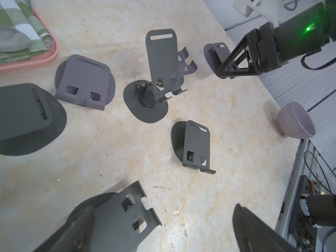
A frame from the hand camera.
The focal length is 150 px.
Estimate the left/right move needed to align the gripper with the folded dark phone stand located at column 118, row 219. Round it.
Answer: left by 2 inches
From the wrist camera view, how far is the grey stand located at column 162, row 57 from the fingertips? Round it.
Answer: 7 inches
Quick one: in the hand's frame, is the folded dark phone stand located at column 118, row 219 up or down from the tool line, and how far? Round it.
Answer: down by 3 inches
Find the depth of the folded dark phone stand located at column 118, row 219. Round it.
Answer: 6 inches
